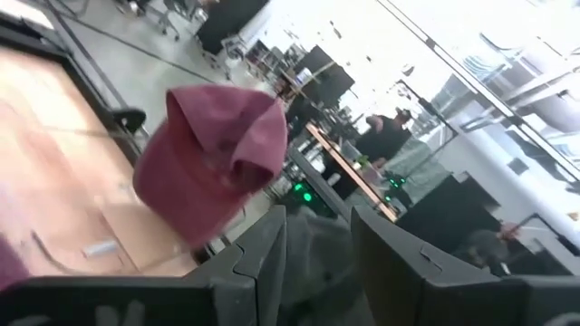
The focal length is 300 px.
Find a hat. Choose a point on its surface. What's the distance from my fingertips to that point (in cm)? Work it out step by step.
Where the fingertips would meet: at (319, 215), depth ≈ 10.9 cm
Hat: at (210, 159), depth ≈ 41.4 cm
Forward = object depth - fingertip depth = 41.4 - 10.9 = 30.5 cm
Right of the fingertips ≈ -12.4 cm
Down from the fingertips ≈ -2.6 cm
Total distance = √(forward² + right² + down²) = √(30.5² + (-12.4)² + (-2.6)²) = 33.0 cm
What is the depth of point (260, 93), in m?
0.42
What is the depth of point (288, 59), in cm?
417.1
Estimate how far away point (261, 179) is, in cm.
33.8
